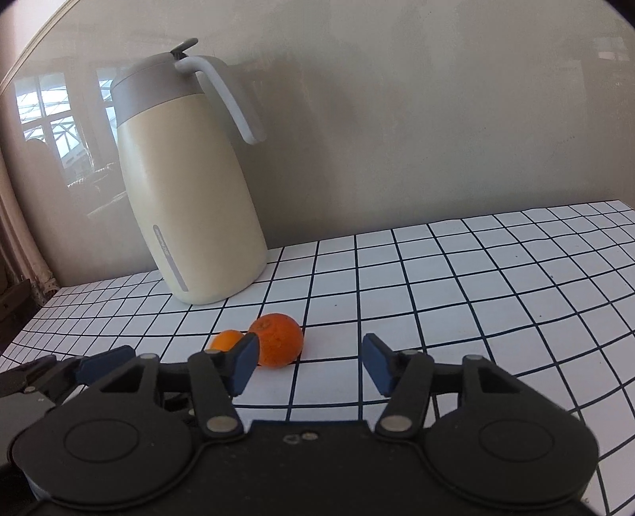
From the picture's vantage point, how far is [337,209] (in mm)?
387

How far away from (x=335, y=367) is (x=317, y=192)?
0.799ft

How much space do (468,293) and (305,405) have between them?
0.164 metres

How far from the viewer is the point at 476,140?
1.022 feet

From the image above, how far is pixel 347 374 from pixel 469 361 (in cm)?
12.7

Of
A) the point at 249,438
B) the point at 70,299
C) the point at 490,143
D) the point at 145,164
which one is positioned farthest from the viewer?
the point at 70,299

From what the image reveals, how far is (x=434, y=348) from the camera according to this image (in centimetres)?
19.5

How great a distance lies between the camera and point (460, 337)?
0.195 meters

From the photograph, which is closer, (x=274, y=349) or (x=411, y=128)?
(x=274, y=349)

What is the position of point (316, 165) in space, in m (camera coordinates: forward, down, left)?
(0.361, -0.132, -0.007)

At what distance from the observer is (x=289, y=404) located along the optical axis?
0.186 meters

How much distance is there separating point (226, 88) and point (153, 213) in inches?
5.48

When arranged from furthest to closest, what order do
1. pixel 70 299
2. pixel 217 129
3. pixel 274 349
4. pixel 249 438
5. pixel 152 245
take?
pixel 70 299 > pixel 152 245 > pixel 217 129 > pixel 274 349 > pixel 249 438

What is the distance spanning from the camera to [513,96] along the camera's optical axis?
0.269 meters

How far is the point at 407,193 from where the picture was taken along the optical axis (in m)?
0.362

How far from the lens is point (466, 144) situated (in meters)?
0.317

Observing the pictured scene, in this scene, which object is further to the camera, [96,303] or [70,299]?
[70,299]

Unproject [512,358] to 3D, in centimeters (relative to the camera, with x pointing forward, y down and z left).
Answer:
(16.4, 6.2, -14.0)

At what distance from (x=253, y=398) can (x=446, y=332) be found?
150 mm

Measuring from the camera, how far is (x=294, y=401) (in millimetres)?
187

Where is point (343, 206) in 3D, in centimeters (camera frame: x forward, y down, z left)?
(38.4, -8.2, -4.2)

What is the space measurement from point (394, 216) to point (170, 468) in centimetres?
38.3
